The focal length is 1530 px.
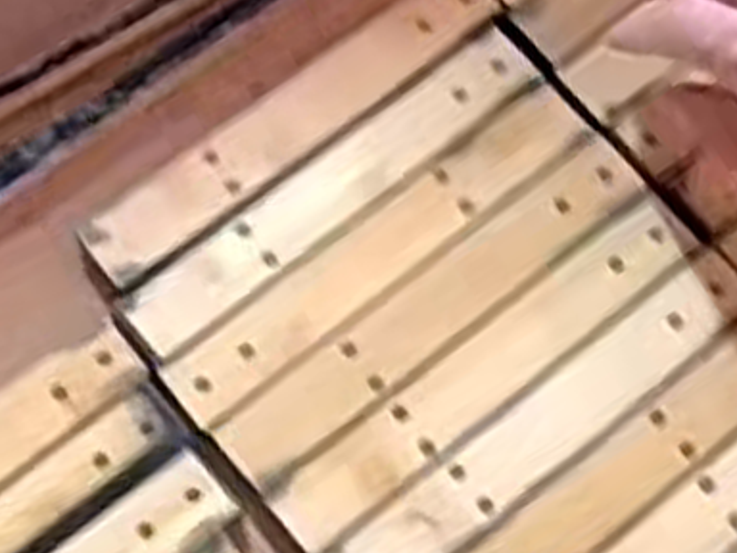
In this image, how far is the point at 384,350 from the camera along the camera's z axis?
0.548 m

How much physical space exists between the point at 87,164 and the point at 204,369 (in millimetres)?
91

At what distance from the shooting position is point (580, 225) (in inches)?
22.41

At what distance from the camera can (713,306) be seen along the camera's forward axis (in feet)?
1.836

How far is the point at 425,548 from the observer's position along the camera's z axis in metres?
0.525

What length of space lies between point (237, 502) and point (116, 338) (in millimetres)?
74

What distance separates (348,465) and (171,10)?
20.4cm

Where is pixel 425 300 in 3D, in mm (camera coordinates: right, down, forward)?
(20, 9, 557)

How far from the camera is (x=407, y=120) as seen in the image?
1.902 feet

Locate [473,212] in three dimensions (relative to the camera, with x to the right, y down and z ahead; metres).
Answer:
(0.039, -0.024, 0.570)

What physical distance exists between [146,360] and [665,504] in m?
0.189

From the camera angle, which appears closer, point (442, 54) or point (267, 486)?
point (267, 486)

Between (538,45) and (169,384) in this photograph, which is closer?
(169,384)

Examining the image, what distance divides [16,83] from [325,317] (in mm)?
170

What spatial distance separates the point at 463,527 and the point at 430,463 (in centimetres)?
2.4

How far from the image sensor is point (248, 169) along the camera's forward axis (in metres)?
0.569

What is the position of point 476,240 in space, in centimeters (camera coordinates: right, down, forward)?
(4.0, -1.3, 56.6)

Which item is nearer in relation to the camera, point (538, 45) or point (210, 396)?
point (210, 396)

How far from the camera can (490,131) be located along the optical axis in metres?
0.580

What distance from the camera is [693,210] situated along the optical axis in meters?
0.572

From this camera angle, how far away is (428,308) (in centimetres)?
55.5
